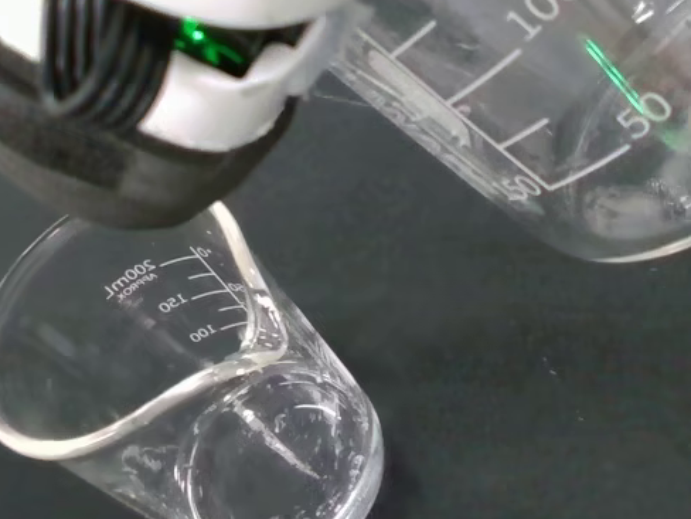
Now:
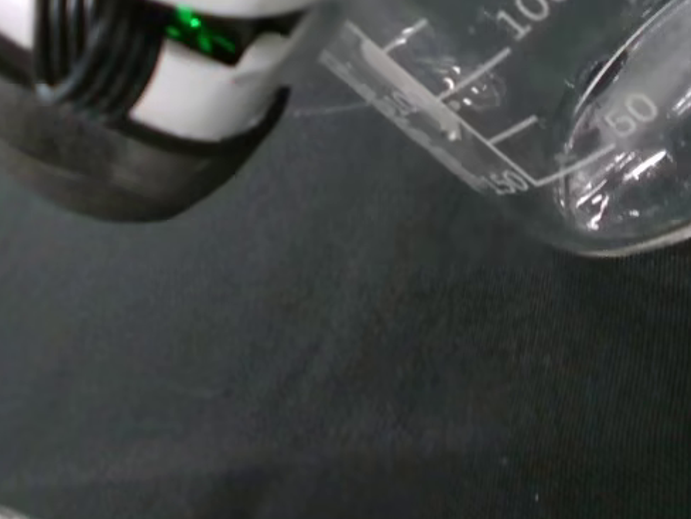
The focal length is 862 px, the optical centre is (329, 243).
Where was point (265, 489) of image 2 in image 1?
[352, 326]
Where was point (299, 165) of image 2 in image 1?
[340, 132]
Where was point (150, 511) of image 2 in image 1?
hidden
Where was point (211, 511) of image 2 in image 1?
hidden
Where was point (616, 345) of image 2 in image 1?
[571, 277]
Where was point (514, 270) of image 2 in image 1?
[513, 232]
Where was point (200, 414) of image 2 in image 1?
[283, 280]
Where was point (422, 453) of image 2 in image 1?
[462, 315]
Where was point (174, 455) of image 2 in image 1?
hidden
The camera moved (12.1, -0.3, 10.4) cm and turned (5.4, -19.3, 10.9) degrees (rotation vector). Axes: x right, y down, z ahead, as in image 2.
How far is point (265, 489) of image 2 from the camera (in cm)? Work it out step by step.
In image 1: (352, 326)
Lens distortion: small
Corrected for the turn = (352, 326) rotated by (-5.4, 19.3, -10.9) degrees = (683, 383)
Shift in x = 683 − 265 = 418 px
Pixels from centre = 683 − 329 = 354 px
Depth = (focal length × move right − pixels from centre × move ahead) ÷ shift = (862 × 12.1 − 354 × 10.4) ÷ 418 = (10430.2 − 3681.6) ÷ 418 = 6748.6 ÷ 418 = 16.1 cm
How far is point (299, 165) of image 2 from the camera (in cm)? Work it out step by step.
In image 1: (340, 132)
Lens distortion: small
Corrected for the turn = (340, 132) rotated by (-5.4, 19.3, -10.9) degrees = (625, 181)
Shift in x = 625 − 299 = 326 px
Pixels from centre = 625 − 329 = 296 px
Depth = (focal length × move right − pixels from centre × move ahead) ÷ shift = (862 × 12.1 − 296 × 10.4) ÷ 326 = (10430.2 − 3078.4) ÷ 326 = 7351.8 ÷ 326 = 22.6 cm
